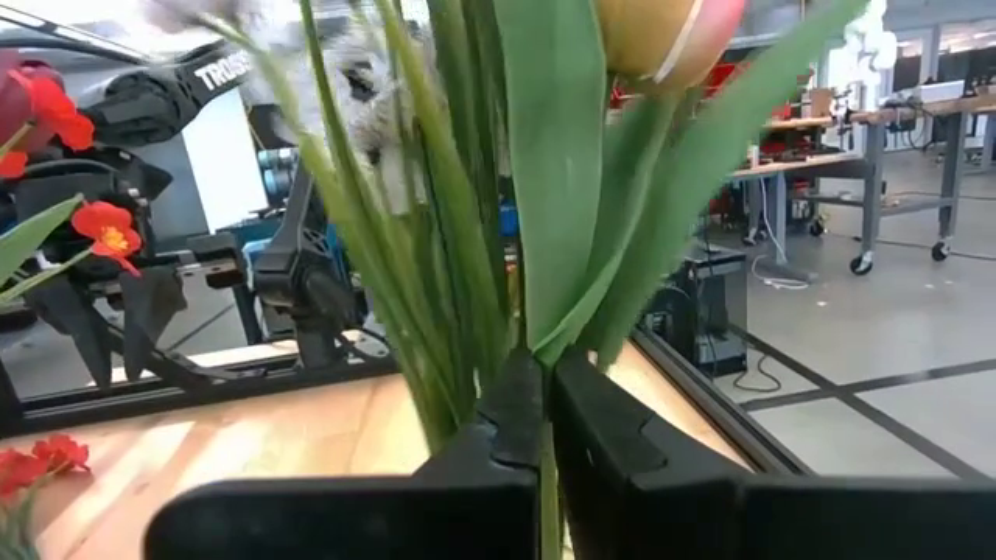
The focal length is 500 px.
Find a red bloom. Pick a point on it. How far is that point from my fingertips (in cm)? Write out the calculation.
Where the fingertips would meet: at (549, 367), depth ≈ 10.9 cm
Red bloom: at (101, 220), depth ≈ 34.2 cm
Forward = object depth - fingertip depth = 34.2 - 10.9 = 23.3 cm
Right of the fingertips ≈ -28.6 cm
Down from the fingertips ≈ -6.1 cm
Straight-line distance = √(forward² + right² + down²) = √(23.3² + (-28.6)² + (-6.1)²) = 37.4 cm
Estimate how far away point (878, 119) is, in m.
2.872
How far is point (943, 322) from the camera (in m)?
2.307
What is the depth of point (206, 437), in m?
0.497
